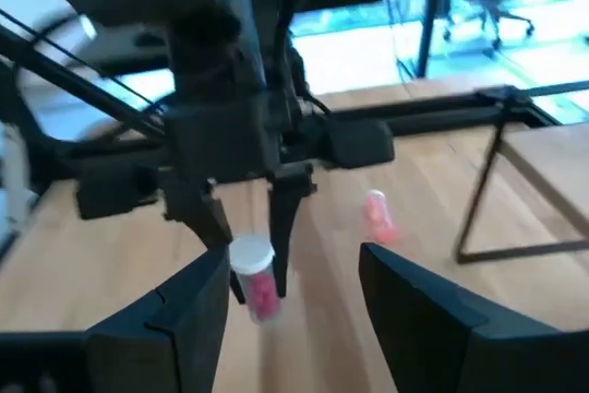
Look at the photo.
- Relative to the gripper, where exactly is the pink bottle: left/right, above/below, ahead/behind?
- It's 1.6 cm left, 5.4 cm down and 7.1 cm forward.
